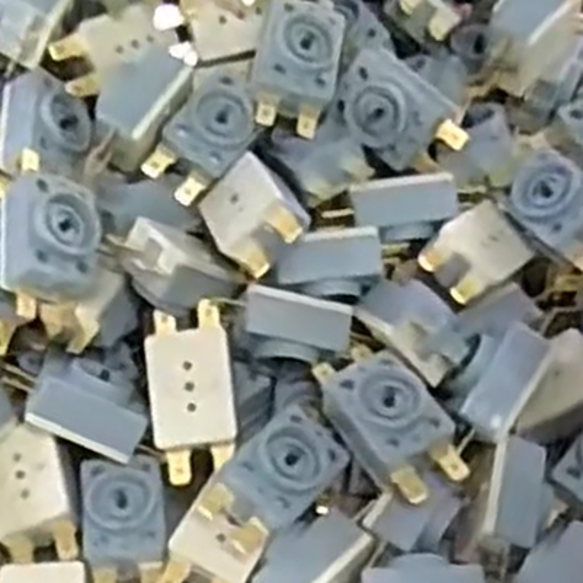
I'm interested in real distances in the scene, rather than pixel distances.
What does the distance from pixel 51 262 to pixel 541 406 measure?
166mm

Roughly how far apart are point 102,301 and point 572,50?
213 mm

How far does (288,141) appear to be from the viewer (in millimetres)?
388

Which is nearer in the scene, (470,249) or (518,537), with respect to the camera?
(518,537)

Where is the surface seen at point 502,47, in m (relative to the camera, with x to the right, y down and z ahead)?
(0.075, -0.087, 0.400)

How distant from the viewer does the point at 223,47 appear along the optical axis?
0.408m

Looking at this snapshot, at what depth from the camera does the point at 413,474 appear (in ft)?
1.099

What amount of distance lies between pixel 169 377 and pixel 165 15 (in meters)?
0.146

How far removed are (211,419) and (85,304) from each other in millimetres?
57

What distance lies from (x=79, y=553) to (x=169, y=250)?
10.0 cm

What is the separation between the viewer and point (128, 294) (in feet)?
1.210

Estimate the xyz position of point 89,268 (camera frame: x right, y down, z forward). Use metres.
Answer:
(-0.065, -0.008, 0.351)

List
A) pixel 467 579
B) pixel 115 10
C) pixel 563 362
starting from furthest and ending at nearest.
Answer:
pixel 115 10 > pixel 563 362 > pixel 467 579

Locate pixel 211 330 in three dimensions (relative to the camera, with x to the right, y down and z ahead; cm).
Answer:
(-2.6, 1.3, 35.8)

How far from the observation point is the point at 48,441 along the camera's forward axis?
35.0 centimetres

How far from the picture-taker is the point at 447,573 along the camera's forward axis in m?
0.330

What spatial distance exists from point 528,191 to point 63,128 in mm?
164

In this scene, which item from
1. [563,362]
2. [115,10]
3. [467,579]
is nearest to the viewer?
[467,579]

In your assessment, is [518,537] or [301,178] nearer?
[518,537]

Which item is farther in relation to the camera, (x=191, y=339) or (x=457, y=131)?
(x=457, y=131)

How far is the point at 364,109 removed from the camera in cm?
39.0

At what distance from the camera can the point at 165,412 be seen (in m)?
0.346

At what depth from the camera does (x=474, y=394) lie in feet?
1.146
